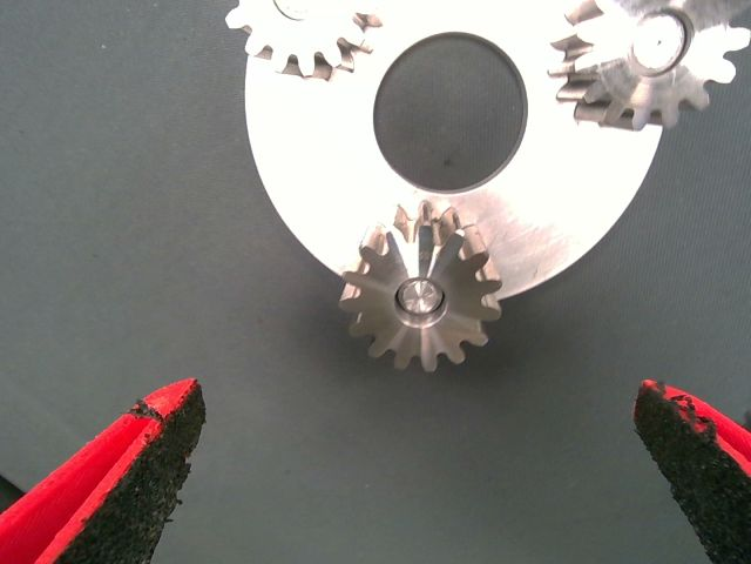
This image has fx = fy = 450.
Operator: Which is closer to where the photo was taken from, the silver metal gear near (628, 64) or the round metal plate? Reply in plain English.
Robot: The silver metal gear is nearer.
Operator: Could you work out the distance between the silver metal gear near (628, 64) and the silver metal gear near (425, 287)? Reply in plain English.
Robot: It's about 3 inches.
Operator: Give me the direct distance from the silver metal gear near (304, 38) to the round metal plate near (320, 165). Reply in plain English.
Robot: The distance is about 2 inches.
